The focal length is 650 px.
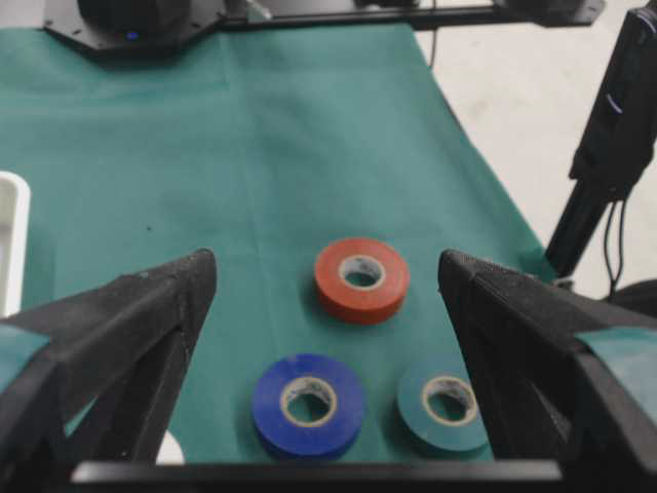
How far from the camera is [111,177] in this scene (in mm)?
591

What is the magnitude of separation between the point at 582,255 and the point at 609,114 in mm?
131

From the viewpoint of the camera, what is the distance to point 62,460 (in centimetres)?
9.3

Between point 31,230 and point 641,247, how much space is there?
71.9 cm

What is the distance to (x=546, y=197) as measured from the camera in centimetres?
179.8

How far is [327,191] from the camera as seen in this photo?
0.599 metres

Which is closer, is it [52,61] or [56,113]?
[56,113]

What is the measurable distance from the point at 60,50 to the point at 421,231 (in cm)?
45.1

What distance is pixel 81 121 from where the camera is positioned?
64.1 cm

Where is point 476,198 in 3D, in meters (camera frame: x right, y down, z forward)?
(0.147, -0.040, 0.605)

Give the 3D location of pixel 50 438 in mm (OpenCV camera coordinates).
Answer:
(-37, 28, 91)

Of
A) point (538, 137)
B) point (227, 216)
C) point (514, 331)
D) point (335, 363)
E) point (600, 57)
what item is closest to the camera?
point (514, 331)

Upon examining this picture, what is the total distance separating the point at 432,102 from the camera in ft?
2.324

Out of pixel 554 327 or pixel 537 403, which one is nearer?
pixel 554 327

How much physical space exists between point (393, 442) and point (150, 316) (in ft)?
1.124

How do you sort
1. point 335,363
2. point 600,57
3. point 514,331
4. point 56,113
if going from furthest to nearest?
point 600,57, point 56,113, point 335,363, point 514,331

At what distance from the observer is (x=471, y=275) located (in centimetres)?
13.8

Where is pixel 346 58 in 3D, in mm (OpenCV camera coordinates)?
(32, -213, 756)

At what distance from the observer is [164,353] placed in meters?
0.140

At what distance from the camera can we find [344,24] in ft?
2.654

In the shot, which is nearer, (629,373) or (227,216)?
(629,373)

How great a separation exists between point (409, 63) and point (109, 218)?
0.396m

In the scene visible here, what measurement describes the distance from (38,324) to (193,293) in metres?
0.045
